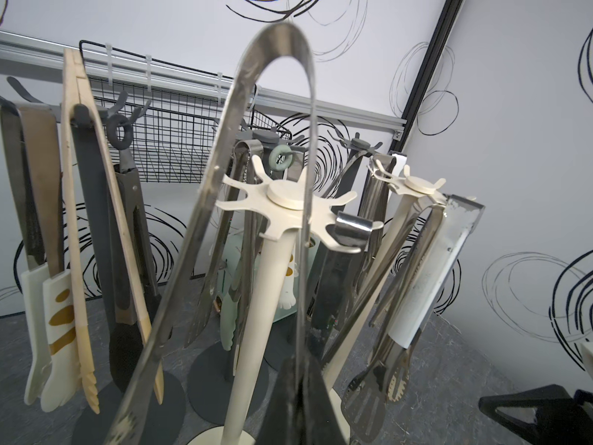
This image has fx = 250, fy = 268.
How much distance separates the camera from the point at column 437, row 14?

~67.9 centimetres

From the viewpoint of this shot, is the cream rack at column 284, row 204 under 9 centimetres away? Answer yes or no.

No

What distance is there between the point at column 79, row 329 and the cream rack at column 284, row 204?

~18.9 centimetres

